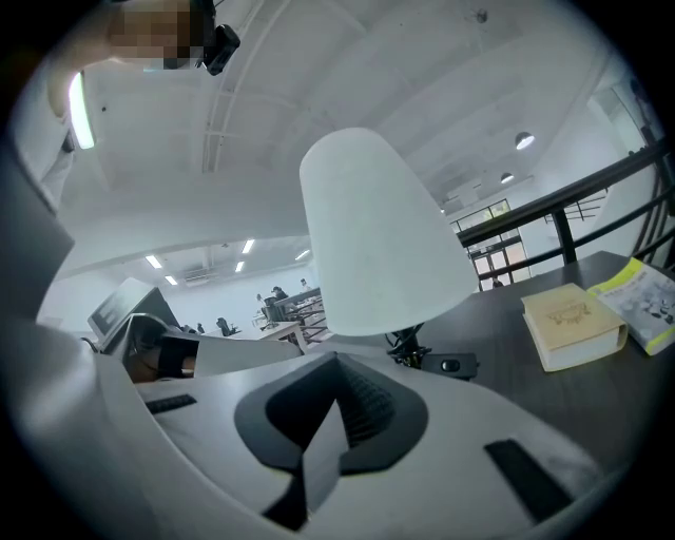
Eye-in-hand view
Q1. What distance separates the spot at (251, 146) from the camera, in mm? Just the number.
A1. 2009

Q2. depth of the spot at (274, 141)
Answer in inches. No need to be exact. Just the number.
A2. 83

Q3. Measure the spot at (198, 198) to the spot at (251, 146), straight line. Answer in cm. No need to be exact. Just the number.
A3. 131

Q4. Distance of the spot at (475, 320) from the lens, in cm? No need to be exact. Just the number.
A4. 38

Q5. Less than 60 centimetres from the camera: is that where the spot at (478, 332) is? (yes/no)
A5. Yes

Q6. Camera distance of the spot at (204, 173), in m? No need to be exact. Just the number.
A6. 2.04

